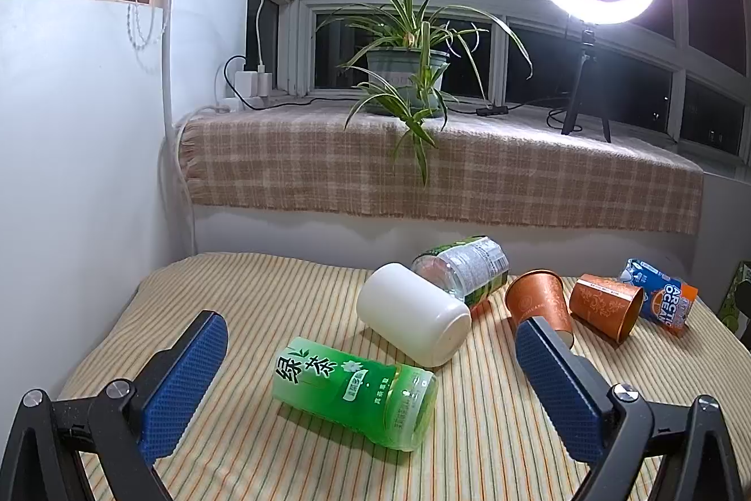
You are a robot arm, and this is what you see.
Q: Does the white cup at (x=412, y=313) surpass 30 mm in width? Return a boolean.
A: True
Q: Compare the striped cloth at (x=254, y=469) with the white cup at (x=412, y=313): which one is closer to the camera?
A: striped cloth
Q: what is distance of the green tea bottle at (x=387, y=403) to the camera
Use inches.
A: 8.1
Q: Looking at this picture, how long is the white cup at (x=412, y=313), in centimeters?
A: 11.0
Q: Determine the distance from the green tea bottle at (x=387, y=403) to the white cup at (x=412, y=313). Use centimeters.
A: 10.3
